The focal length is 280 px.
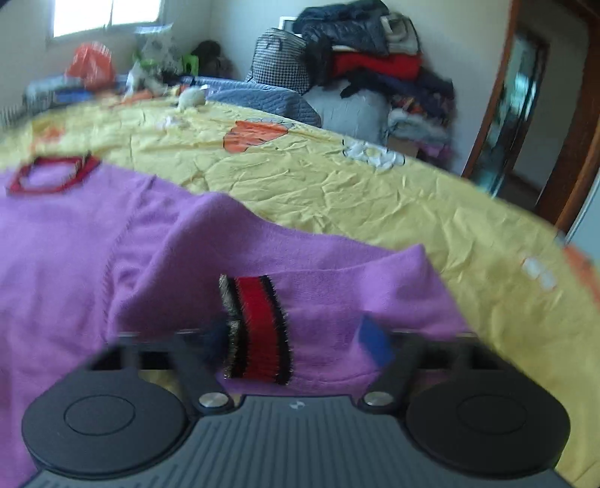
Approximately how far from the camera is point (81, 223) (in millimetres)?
186

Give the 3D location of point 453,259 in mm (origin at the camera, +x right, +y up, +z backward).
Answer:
(135, -6, -219)

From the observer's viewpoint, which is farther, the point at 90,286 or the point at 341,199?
the point at 341,199

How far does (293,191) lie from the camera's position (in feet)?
0.893

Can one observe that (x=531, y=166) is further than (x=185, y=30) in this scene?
Yes

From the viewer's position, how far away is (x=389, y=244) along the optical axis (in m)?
0.225

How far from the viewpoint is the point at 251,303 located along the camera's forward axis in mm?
116

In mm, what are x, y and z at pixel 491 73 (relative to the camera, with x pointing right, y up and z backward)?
(1369, 1275, -1329)

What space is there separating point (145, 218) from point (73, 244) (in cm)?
6.6

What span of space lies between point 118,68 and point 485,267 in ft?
8.273

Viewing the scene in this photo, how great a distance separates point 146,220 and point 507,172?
3.813 metres

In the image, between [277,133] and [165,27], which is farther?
[165,27]

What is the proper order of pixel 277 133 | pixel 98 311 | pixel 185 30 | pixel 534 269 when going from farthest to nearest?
pixel 185 30
pixel 277 133
pixel 534 269
pixel 98 311

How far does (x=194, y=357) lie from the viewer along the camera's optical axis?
74 millimetres

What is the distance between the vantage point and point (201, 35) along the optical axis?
80.59 inches

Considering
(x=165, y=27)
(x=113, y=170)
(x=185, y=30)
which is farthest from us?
(x=185, y=30)

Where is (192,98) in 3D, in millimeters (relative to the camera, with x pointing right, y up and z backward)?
(-226, 329, -505)

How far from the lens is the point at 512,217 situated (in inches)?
12.07

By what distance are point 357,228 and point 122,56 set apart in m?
2.462

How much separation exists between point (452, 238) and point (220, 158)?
0.272m

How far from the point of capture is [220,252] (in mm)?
149

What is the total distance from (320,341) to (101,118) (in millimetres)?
606

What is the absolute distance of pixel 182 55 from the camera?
2002 millimetres
